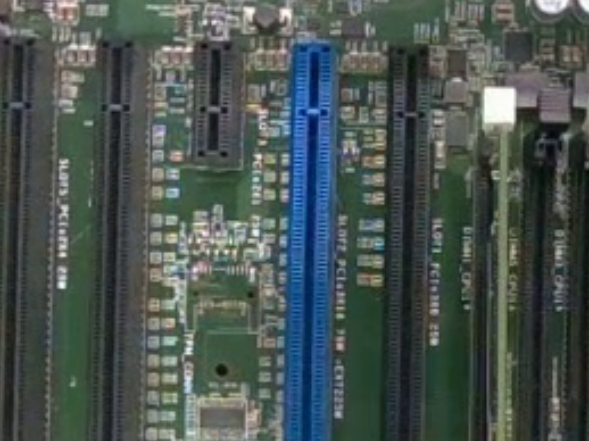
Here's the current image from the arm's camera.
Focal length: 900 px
The camera's distance to the spot at pixel 196,337 comes out to 202 millimeters.
Seen from the camera, the spot at pixel 267,151 lies at a depth of 202 millimeters.
Looking through the camera, the spot at pixel 35,321 is about 205 millimeters away.
